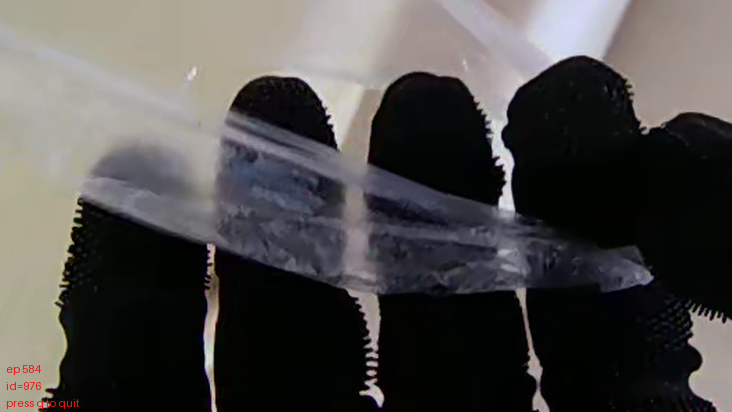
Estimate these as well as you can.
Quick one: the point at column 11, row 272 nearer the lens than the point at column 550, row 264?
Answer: no
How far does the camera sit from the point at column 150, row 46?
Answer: about 33.1 cm
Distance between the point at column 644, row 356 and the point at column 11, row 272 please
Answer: about 32.8 cm
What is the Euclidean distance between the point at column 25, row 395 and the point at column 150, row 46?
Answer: about 20.7 cm
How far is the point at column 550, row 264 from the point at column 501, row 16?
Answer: about 40.3 cm
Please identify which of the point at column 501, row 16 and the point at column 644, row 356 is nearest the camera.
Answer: the point at column 644, row 356
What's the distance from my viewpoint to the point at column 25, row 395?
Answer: about 43.8 cm
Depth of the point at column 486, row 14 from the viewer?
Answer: about 49.4 cm
